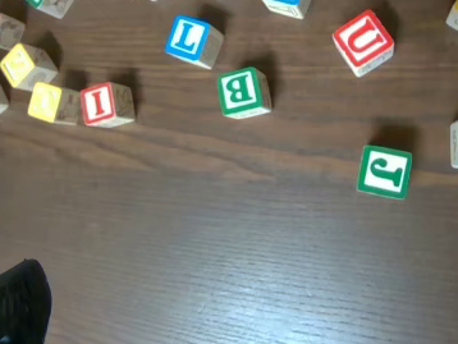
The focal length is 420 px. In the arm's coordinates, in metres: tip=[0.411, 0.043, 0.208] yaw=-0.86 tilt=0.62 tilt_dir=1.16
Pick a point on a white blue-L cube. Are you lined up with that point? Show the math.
White blue-L cube: pixel (195, 39)
Spot straight below the gripper: (334, 215)
Error right in the image ~ -0.098 m
Error up in the image ~ 0.129 m
Image right, in the arm's axes = (cos(yaw), sin(yaw)) = (cos(-0.86), sin(-0.86)) = (0.652, -0.758)
Image up, in the arm's axes = (-sin(yaw), cos(yaw)) = (0.758, 0.652)
Move = error right * image right + error up * image up = -0.098 * (0.652, -0.758) + 0.129 * (0.758, 0.652) = (0.034, 0.158) m
Target = tip + move = (0.411, 0.043) + (0.034, 0.158) = (0.445, 0.201) m
Distance to move = sqrt(0.034**2 + 0.158**2) = 0.162 m
Lined up (within 0.02 m)? 0.162 >= 0.02, so no
